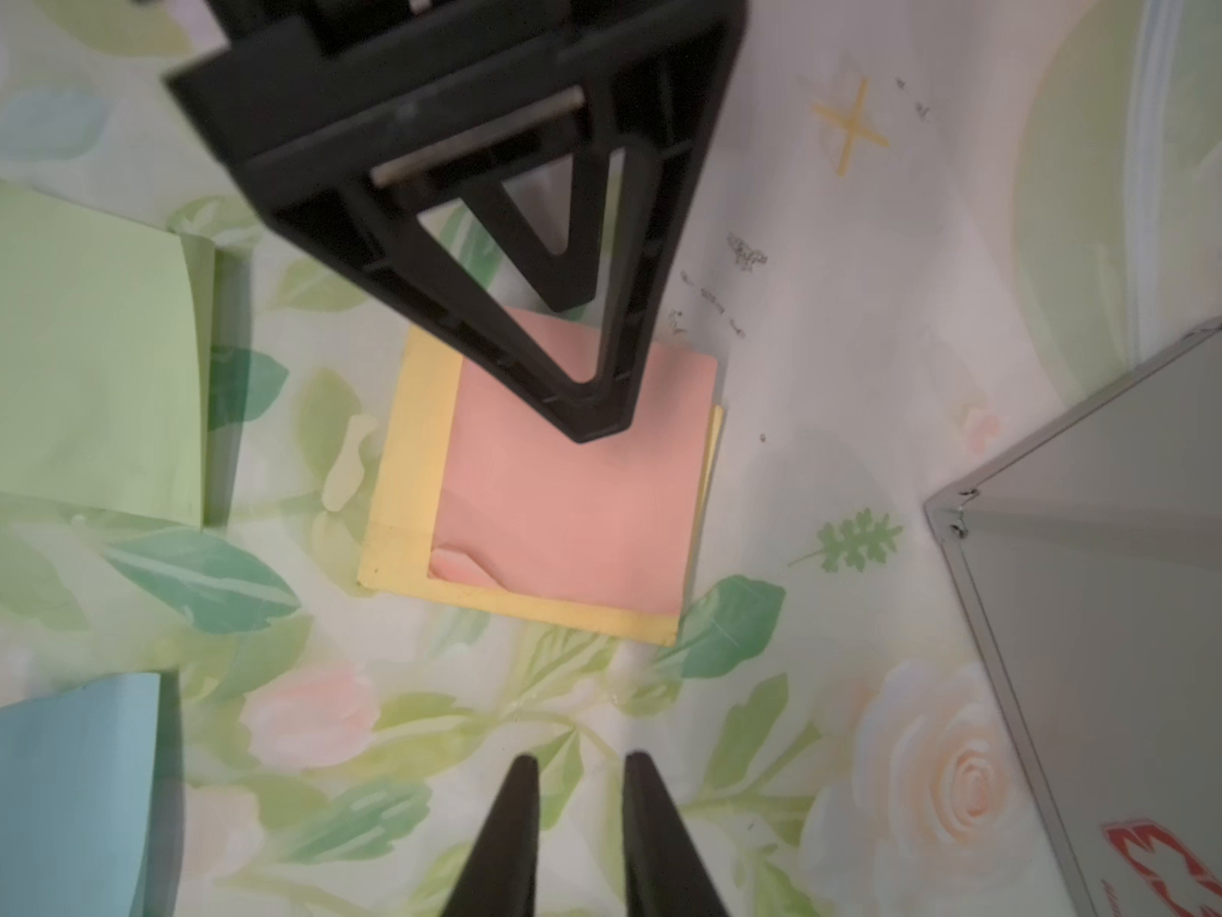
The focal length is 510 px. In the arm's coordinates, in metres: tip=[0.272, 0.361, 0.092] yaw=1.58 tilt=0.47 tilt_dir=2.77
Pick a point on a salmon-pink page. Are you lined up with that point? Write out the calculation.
Salmon-pink page: at (560, 520)
Going straight down, the gripper lands at: (540, 631)
Error right in the image ~ 0.003 m
Error up in the image ~ 0.037 m
Image right, in the arm's axes = (cos(yaw), sin(yaw)) = (cos(1.58), sin(1.58)) = (-0.009, 1.000)
Image up, in the arm's axes = (-sin(yaw), cos(yaw)) = (-1.000, -0.009)
Move = error right * image right + error up * image up = 0.003 * (-0.009, 1.000) + 0.037 * (-1.000, -0.009) = (-0.037, 0.003) m
Target = tip + move = (0.272, 0.361) + (-0.037, 0.003) = (0.235, 0.364) m
Distance to move = sqrt((-0.037)**2 + 0.003**2) = 0.037 m
Lined up (within 0.02 m)? 0.037 >= 0.02, so no
